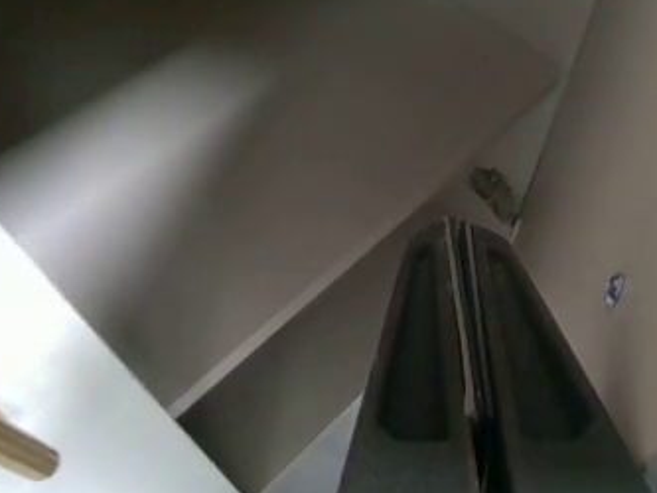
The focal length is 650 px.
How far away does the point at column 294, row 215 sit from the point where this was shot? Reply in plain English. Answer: 0.448 m.
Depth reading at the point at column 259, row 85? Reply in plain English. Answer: Around 0.506 m.
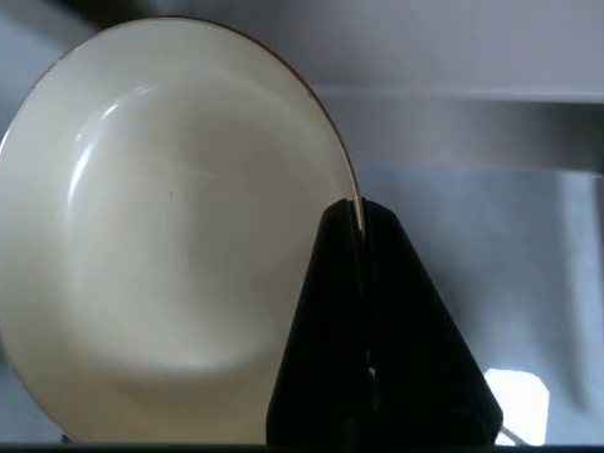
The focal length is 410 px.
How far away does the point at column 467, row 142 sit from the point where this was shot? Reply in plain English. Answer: 0.525 m.
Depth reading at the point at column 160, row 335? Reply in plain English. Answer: Around 0.172 m.
